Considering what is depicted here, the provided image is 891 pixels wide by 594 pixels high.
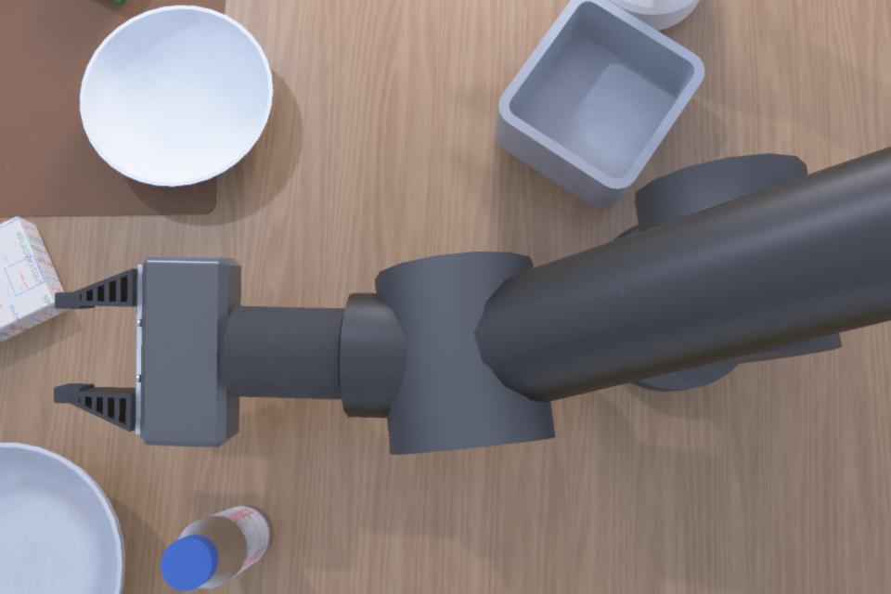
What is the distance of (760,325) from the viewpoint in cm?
35.0

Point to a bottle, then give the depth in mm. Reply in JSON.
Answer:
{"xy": [217, 548], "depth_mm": 460}

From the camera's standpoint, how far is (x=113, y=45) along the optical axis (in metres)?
0.61

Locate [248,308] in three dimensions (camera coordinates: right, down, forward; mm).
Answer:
(-121, 7, 461)

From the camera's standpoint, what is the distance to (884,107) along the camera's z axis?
0.63 m

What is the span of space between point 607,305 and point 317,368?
0.17 metres

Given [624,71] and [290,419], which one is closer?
[290,419]

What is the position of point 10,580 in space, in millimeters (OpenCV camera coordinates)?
(-325, 212, 560)

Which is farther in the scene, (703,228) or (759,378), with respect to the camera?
(759,378)

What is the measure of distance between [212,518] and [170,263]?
167 mm

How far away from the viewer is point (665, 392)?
58.7cm

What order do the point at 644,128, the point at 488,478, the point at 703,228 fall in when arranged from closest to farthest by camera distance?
the point at 703,228 < the point at 488,478 < the point at 644,128

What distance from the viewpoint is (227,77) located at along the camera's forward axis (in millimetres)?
628

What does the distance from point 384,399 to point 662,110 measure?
1.175 feet

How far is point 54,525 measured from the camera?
567 mm

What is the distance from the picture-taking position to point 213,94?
0.63 m

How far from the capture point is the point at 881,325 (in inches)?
23.45

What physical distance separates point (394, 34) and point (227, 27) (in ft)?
0.45
